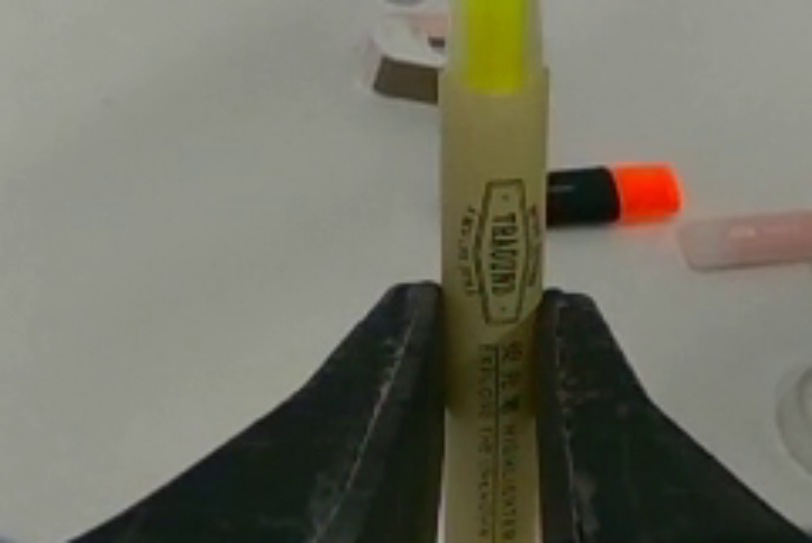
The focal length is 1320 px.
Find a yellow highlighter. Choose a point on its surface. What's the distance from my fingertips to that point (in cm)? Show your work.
Where the fingertips would meet: at (493, 318), depth ≈ 14.9 cm
Yellow highlighter: at (493, 133), depth ≈ 12.7 cm
Forward = object depth - fingertip depth = 12.7 - 14.9 = -2.2 cm
Right of the fingertips ≈ 0.1 cm
Down from the fingertips ≈ -2.0 cm
Distance = sqrt(forward^2 + right^2 + down^2) = sqrt((-2.2)^2 + 0.1^2 + (-2.0)^2) = 3.0 cm
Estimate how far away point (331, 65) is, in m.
0.604
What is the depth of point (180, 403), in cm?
48.3
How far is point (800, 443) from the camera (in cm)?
55.7
